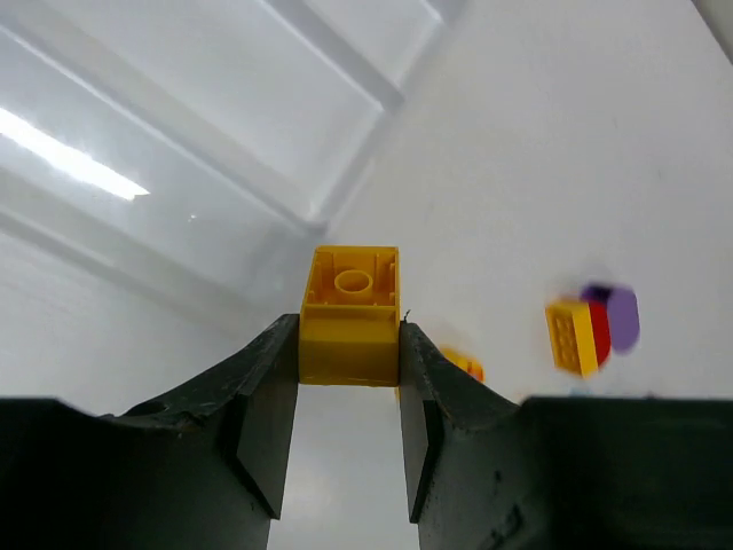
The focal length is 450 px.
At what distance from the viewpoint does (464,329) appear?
0.367 m

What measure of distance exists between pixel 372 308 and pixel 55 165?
207 millimetres

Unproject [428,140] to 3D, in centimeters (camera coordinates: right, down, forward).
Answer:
(4.6, -10.2, 32.9)

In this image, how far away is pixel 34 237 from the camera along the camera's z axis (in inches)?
9.43

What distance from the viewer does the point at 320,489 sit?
1.095ft

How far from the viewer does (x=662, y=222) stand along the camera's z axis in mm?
451

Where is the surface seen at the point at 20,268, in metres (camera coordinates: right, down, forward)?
(-0.186, -0.006, 0.239)

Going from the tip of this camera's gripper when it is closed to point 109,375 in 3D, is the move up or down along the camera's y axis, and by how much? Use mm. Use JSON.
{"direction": "down", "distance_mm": 40}

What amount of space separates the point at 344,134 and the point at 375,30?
73 millimetres

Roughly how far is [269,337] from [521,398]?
339mm

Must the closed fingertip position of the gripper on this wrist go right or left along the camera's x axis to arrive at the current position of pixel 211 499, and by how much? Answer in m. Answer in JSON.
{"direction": "left", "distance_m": 0.017}

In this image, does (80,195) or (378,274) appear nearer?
(378,274)

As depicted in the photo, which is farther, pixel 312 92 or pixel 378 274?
pixel 312 92

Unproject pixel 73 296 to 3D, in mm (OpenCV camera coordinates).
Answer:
(-165, 10, 251)

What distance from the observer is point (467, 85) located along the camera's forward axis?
0.336 meters

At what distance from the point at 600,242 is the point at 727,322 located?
9.74 inches

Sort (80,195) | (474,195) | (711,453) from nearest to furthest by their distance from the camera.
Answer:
(711,453) → (80,195) → (474,195)

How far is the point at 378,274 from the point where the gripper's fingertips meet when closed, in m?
0.027

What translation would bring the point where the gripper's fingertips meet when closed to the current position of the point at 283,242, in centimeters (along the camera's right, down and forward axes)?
(-4.8, -4.1, 14.3)

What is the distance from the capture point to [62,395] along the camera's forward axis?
256 millimetres

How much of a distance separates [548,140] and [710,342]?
0.341 m

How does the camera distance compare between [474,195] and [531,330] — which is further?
[531,330]

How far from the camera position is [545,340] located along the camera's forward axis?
407mm

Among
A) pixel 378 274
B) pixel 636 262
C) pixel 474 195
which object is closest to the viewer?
pixel 378 274

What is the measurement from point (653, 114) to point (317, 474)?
0.441 m

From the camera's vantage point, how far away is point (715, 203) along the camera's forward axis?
0.481m

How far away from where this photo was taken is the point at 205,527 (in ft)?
0.225
